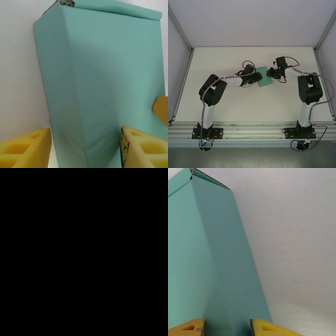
The box at (171, 275) has a depth from the camera of 9.5 cm.
In camera coordinates, point (245, 285) has a depth of 10.0 cm.
The estimated depth of point (315, 333) from the camera is 10.5 cm.
Point (210, 190) sits 9.9 cm from the camera.
From the lens, point (301, 208) is about 10.7 cm away.
